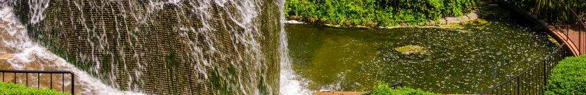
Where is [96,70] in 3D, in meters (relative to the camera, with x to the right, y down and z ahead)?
(-2.94, 0.34, 11.41)

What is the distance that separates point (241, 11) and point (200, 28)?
69 centimetres

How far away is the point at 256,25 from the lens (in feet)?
38.5

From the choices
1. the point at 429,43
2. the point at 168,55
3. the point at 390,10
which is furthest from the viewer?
the point at 390,10

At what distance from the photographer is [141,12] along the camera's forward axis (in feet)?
35.8

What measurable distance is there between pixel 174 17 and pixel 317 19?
9.73 meters

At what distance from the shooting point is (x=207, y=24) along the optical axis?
36.6 feet

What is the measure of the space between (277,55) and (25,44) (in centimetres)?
407

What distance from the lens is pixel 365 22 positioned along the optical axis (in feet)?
66.7

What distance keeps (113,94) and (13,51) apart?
203cm

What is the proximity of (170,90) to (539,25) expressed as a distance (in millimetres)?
11794

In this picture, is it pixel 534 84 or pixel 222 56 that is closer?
pixel 222 56

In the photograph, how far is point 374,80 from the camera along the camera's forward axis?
46.4ft

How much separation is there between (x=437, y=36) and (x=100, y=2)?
982 centimetres

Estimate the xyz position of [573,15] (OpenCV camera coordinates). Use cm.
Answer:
(709, -81, 1940)

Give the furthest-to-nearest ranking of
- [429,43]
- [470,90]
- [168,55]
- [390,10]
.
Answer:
[390,10], [429,43], [470,90], [168,55]

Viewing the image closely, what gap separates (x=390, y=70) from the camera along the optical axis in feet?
48.8

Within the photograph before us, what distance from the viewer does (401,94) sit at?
8.78 meters

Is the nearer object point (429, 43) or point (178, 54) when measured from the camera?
point (178, 54)

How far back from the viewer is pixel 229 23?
449 inches

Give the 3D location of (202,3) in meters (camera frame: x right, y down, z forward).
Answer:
(-1.31, -0.63, 11.03)

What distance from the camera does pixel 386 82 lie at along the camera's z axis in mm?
14076

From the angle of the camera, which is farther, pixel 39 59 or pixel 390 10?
pixel 390 10
